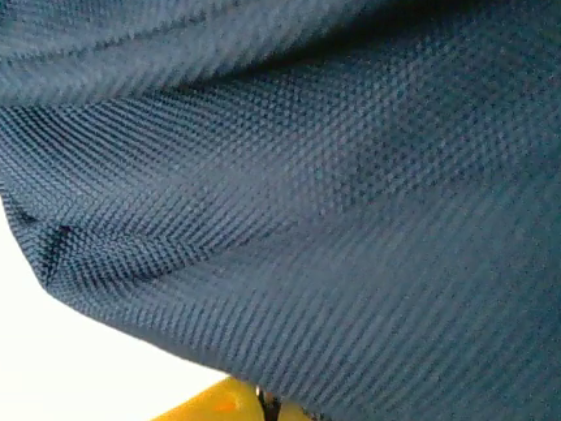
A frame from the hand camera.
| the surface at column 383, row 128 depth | 2.4 in |
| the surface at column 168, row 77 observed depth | 2.7 in |
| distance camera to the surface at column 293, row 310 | 2.5 in |
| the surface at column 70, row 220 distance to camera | 3.2 in |
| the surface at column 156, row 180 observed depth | 2.9 in |
